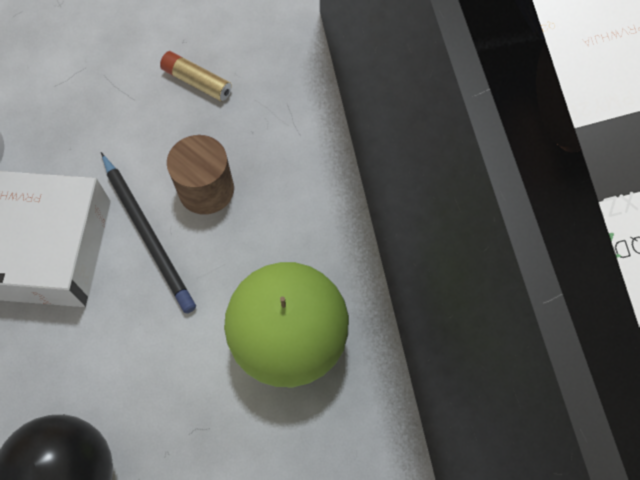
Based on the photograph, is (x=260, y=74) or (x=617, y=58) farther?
(x=260, y=74)

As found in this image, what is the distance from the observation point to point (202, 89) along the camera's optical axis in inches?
18.44

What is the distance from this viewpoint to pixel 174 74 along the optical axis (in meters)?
0.47

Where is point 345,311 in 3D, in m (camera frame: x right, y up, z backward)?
(0.013, -0.037, -0.368)

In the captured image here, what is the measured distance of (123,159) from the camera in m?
0.46

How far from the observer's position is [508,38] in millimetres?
490

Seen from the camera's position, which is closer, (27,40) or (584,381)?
(584,381)

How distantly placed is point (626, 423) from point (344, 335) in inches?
6.40

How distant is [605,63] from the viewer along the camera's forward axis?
0.27m

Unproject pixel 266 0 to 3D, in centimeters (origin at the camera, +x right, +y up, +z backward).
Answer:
(-3.9, 17.4, -51.0)

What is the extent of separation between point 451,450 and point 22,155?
0.33 metres

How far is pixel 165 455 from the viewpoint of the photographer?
1.246ft

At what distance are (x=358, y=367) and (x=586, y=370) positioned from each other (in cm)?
23.2

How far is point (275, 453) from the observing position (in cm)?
38.0

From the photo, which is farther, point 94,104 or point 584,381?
point 94,104

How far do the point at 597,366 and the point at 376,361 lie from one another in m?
0.12

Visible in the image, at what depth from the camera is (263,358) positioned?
34.9 cm
